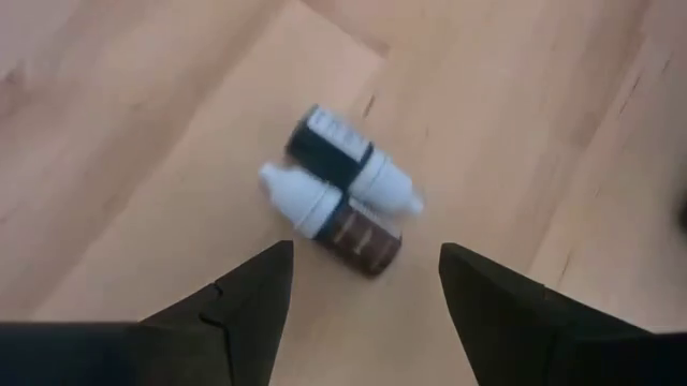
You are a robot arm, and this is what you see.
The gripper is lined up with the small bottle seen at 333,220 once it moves 1.3 cm to the left and 1.1 cm up.
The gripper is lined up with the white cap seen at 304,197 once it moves 2.2 cm to the left and 1.7 cm up.
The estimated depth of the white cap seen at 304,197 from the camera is 10.8 cm.
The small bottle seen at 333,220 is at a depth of 10.7 cm.
